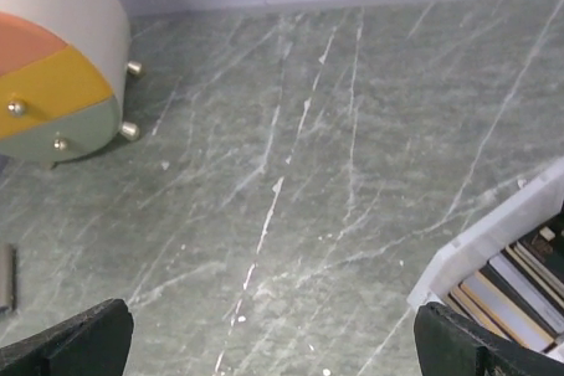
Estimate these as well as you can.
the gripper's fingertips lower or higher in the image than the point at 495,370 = Higher.
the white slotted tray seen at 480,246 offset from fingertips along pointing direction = 18 cm.
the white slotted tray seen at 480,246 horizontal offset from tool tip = 16 cm to the right.
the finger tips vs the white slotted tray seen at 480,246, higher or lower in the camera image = Lower.
